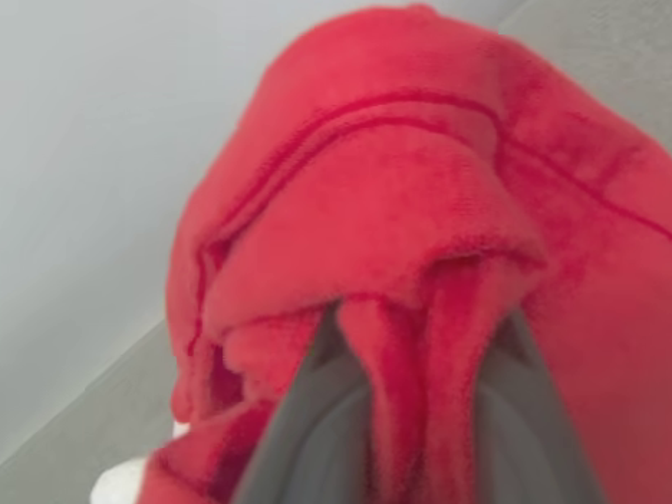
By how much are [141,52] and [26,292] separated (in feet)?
0.644

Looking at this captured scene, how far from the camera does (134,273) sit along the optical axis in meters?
0.568

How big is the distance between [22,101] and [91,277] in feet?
0.519

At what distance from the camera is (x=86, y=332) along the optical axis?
1.920 ft

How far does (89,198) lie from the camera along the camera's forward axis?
19.82 inches

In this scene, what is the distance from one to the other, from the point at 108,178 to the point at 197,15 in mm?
128

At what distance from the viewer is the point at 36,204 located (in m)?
0.486

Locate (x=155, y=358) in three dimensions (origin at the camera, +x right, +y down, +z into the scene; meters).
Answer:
(-0.090, 0.054, 0.383)

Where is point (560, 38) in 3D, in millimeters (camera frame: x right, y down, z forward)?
(133, -127, 395)

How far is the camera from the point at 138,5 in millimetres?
426

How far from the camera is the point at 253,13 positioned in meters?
0.467

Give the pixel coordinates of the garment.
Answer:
(539, 187)

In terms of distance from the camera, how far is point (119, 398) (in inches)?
14.88

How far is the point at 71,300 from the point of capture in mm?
556
